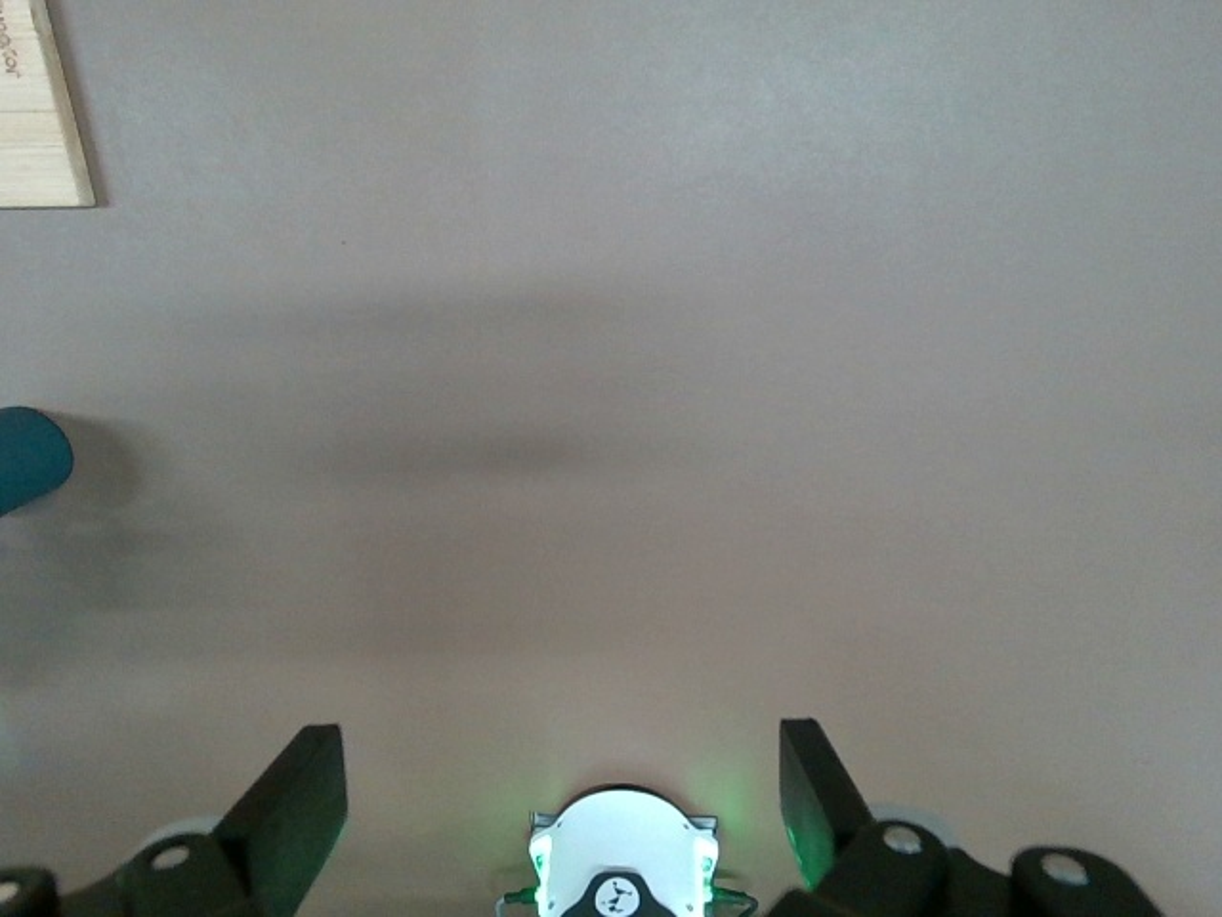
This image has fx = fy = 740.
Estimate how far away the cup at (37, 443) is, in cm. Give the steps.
Actual span ~ 7.4 cm
Edges: (37, 409), (37, 497)
Span in pixels = 497 - 409 = 88 px
Distance = focal length * actual span / span in pixels = 740 * 7.4 / 88 = 62.2 cm
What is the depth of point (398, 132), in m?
0.52
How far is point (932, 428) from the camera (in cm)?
58.3
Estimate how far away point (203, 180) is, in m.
0.54
